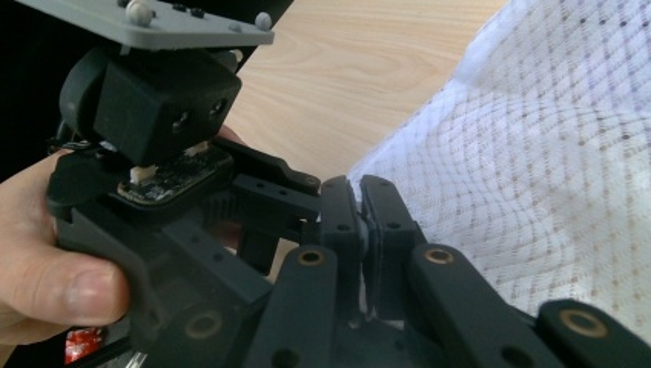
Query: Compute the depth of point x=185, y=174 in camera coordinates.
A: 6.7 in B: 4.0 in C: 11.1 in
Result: B
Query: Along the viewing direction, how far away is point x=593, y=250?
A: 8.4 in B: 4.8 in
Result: B
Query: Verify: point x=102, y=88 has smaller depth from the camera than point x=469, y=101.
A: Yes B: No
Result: A
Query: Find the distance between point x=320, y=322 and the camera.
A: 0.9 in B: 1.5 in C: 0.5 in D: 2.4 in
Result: D
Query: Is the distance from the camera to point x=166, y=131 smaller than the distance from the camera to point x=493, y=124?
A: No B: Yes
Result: B
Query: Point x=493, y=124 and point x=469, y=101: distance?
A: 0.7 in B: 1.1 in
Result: A
